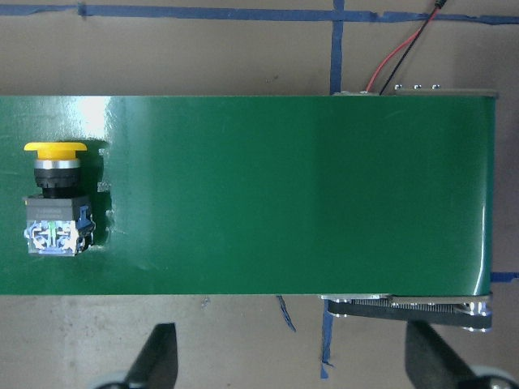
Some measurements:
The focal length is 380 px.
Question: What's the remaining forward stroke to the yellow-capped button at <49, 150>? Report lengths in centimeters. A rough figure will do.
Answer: The yellow-capped button at <49, 150>: 12cm.

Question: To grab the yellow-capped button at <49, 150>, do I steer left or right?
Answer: For the yellow-capped button at <49, 150>, it's left.

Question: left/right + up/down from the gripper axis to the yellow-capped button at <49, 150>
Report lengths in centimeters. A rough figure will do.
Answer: Go 16cm left and 8cm up.

